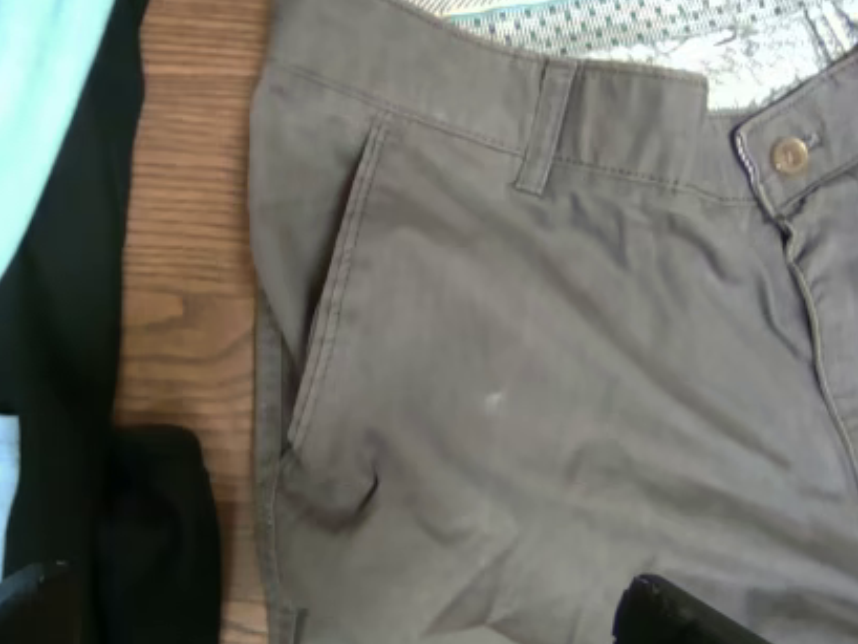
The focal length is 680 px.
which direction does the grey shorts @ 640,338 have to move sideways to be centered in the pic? Left.
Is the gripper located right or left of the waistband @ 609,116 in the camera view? Left.
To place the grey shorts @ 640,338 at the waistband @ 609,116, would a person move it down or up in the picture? Up.
